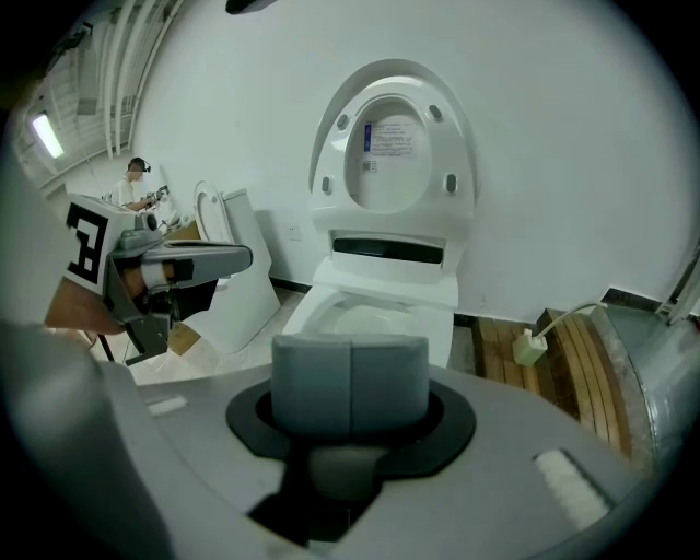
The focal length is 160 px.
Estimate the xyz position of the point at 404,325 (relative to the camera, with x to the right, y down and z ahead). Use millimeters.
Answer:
(149, 146, 468)

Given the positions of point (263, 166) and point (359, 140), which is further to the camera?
point (263, 166)

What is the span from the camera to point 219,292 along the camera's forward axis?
0.605 m

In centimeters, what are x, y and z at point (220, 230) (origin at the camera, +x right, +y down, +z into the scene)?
(-59.0, -20.4, 60.0)

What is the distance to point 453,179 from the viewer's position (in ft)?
0.889

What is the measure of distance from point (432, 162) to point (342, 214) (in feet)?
0.775

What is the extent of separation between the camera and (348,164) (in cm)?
37.2

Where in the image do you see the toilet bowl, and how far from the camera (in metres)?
(371,312), 0.532 metres

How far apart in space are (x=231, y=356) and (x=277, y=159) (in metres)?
1.005

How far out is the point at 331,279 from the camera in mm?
472

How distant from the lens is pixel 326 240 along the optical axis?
45.9 cm

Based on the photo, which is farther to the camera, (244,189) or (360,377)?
(244,189)

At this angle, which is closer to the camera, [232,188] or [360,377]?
[360,377]

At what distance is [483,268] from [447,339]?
16.44 inches

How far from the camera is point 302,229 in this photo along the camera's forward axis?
0.756 meters

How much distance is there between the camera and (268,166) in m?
0.608

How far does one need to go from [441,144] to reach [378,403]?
42.4 cm

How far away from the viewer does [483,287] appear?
0.585m
